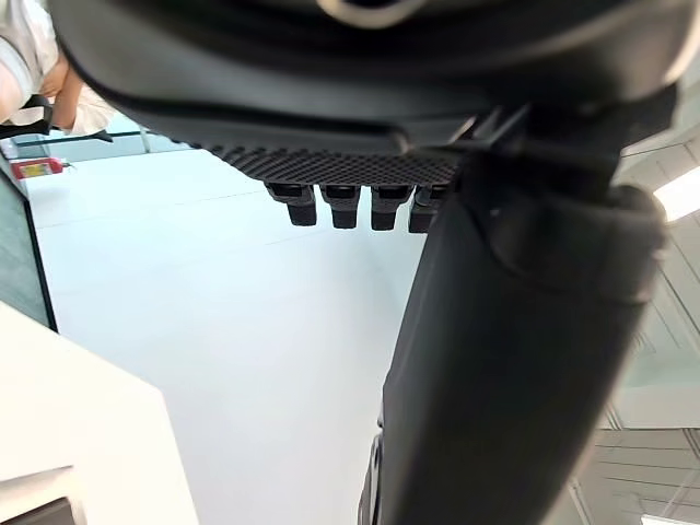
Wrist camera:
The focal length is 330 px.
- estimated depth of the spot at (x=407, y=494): 0.062 m
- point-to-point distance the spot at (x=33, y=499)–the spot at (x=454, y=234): 0.346 m
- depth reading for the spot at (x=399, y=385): 0.064 m
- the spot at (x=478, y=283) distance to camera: 0.048 m
